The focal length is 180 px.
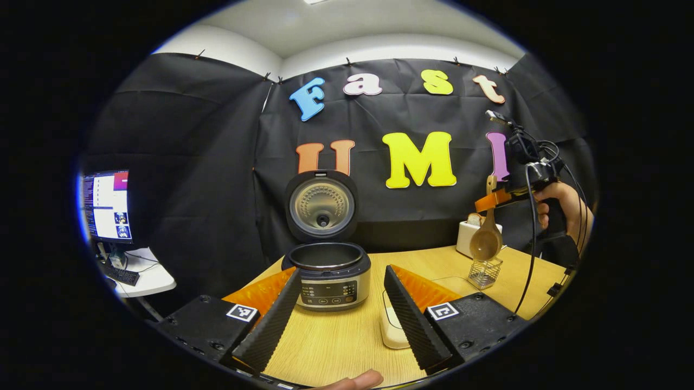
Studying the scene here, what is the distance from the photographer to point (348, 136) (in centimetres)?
79.8

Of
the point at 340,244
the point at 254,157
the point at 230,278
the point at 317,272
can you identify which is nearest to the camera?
the point at 317,272

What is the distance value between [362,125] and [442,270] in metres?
0.791

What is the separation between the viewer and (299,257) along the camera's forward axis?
397mm

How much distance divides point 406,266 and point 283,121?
1.067 meters

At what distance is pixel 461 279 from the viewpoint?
1.246 feet

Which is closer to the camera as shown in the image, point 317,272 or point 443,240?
point 317,272

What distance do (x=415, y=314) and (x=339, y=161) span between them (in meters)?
0.785

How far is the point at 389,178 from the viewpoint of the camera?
2.414 feet

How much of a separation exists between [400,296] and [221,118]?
3.542ft

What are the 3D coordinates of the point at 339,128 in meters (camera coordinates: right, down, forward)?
(-0.034, -0.398, 0.814)

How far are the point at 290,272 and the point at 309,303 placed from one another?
24.7 centimetres

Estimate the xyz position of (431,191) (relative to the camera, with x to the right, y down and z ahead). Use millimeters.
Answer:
(373, -26, 682)

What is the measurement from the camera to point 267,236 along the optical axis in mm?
874

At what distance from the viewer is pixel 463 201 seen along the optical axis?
0.637 m

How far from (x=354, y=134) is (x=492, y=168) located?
0.695 m

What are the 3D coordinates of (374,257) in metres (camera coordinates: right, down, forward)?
(0.123, 0.299, 0.700)

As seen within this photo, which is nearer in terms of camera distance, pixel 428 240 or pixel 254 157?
pixel 428 240

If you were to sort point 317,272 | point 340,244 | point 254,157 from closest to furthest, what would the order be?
point 317,272 → point 340,244 → point 254,157

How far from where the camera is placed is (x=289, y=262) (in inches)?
13.89

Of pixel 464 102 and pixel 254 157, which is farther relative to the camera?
pixel 254 157

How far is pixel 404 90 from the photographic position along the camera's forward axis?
69.0 centimetres

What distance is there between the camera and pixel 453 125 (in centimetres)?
62.2
